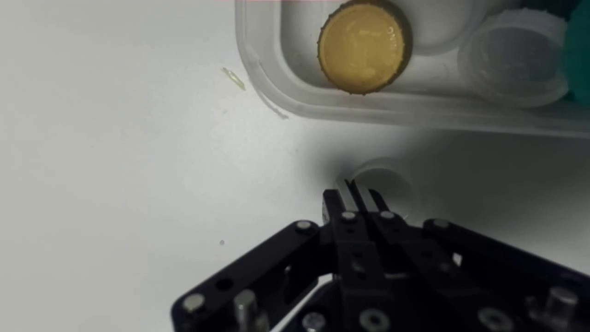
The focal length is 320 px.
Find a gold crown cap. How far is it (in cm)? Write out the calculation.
Pixel: (362, 48)
Endpoints: (317, 47), (411, 47)
Size in the image = 411 - 317 = 94 px
Physical size ≈ 3.9 cm
Distance = focal length · physical size / size in the image = 320 · 3.9 / 94 = 13.3 cm
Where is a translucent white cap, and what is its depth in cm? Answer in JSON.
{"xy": [511, 60], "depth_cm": 12.7}
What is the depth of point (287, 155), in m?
0.170
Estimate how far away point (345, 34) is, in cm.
13.1
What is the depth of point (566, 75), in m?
0.102
